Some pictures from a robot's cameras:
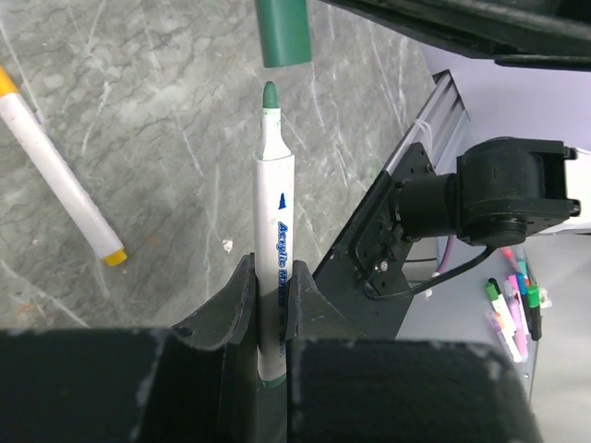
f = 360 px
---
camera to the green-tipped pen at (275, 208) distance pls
10.5 centimetres
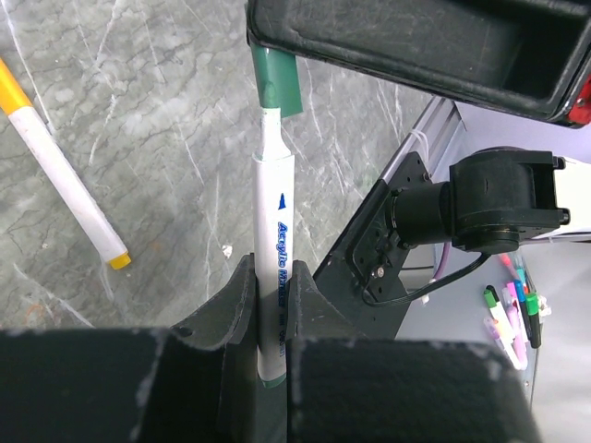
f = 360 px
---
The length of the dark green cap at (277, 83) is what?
1.7 centimetres
